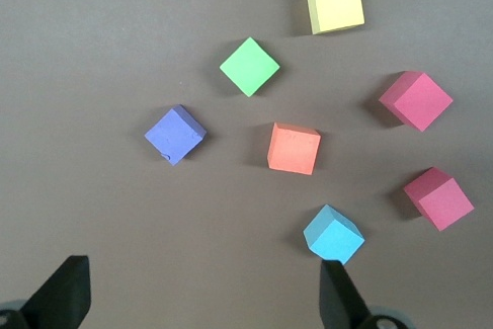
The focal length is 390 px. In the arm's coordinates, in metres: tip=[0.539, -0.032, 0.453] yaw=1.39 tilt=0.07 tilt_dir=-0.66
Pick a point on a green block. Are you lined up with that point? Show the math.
Green block: at (250, 67)
Going straight down, the gripper lands at: (232, 127)
Error right in the picture ≈ 0.028 m
Error up in the picture ≈ 0.093 m
Picture right, in the arm's axes = (cos(yaw), sin(yaw)) = (cos(1.39), sin(1.39)) = (0.180, 0.984)
Picture up, in the arm's axes = (-sin(yaw), cos(yaw)) = (-0.984, 0.180)
Move = error right · picture right + error up · picture up = 0.028 · (0.180, 0.984) + 0.093 · (-0.984, 0.180) = (-0.086, 0.044) m
Goal = tip + move = (0.539, -0.032) + (-0.086, 0.044) = (0.453, 0.012) m
Length of the move = √((-0.086)² + 0.044²) = 0.097 m
Lined up (within 0.02 m)? 0.097 ≥ 0.02, so no
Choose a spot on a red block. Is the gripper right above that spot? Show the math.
Red block: at (295, 143)
Going straight down, the gripper lands at: (232, 127)
Error right in the picture ≈ 0.090 m
Error up in the picture ≈ -0.015 m
Picture right, in the arm's axes = (cos(yaw), sin(yaw)) = (cos(1.39), sin(1.39)) = (0.180, 0.984)
Picture up, in the arm's axes = (-sin(yaw), cos(yaw)) = (-0.984, 0.180)
Move = error right · picture right + error up · picture up = 0.090 · (0.180, 0.984) + (-0.015) · (-0.984, 0.180) = (0.031, 0.086) m
Goal = tip + move = (0.539, -0.032) + (0.031, 0.086) = (0.570, 0.054) m
Length of the move = √(0.031² + 0.086²) = 0.091 m
Lined up (within 0.02 m)? 0.091 ≥ 0.02, so no
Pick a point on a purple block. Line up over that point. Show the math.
Purple block: at (178, 133)
Going straight down, the gripper lands at: (232, 127)
Error right in the picture ≈ -0.076 m
Error up in the picture ≈ 0.001 m
Picture right, in the arm's axes = (cos(yaw), sin(yaw)) = (cos(1.39), sin(1.39)) = (0.180, 0.984)
Picture up, in the arm's axes = (-sin(yaw), cos(yaw)) = (-0.984, 0.180)
Move = error right · picture right + error up · picture up = -0.076 · (0.180, 0.984) + 0.001 · (-0.984, 0.180) = (-0.015, -0.075) m
Goal = tip + move = (0.539, -0.032) + (-0.015, -0.075) = (0.524, -0.107) m
Length of the move = √((-0.015)² + (-0.075)²) = 0.076 m
Already lined up (within 0.02 m)? 0.076 ≥ 0.02, so no
